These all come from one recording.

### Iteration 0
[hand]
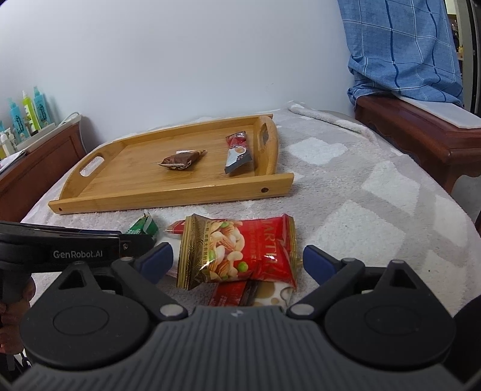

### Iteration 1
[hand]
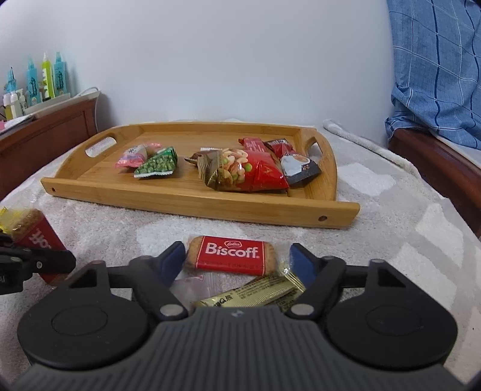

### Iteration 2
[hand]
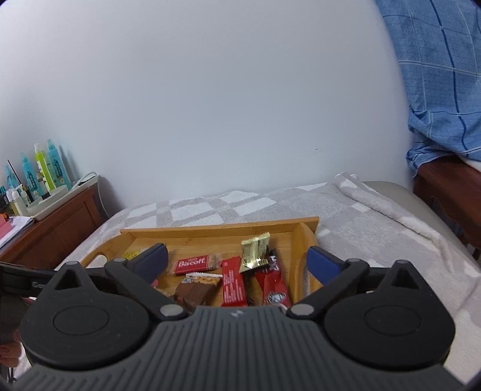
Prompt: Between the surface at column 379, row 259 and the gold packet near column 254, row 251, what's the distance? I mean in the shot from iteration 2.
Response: About 166 mm.

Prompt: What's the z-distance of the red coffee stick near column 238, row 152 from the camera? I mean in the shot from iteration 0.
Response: Close to 288 mm.

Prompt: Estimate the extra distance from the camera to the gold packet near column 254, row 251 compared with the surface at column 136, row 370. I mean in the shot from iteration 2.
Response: By about 238 mm.

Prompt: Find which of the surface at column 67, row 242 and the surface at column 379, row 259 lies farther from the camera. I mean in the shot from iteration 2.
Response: My answer is the surface at column 67, row 242.

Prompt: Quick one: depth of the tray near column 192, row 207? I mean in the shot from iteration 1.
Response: Estimated at 197 mm.

